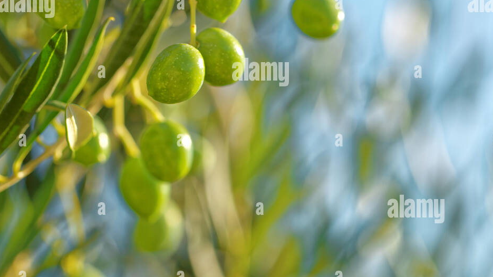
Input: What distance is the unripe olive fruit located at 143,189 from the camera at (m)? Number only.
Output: 0.276
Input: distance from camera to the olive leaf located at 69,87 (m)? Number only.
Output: 0.227
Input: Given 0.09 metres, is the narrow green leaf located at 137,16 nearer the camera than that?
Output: no
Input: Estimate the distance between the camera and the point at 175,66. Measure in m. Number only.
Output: 0.205
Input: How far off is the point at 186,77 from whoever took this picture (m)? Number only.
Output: 0.206
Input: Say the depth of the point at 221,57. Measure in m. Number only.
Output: 0.219
